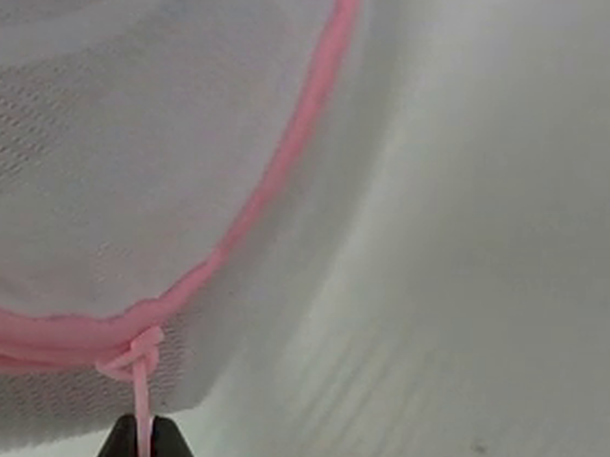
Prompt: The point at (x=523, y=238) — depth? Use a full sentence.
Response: The depth at the point at (x=523, y=238) is 20.6cm.

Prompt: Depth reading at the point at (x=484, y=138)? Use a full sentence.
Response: The depth at the point at (x=484, y=138) is 20.4cm.

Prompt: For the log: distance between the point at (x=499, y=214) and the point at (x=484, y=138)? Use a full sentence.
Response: The distance of the point at (x=499, y=214) from the point at (x=484, y=138) is about 1.8cm.

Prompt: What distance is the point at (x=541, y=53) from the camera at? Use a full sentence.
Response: From the viewpoint of this photo, the point at (x=541, y=53) is 20.5cm away.

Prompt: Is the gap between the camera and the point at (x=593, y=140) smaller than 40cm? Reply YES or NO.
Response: YES

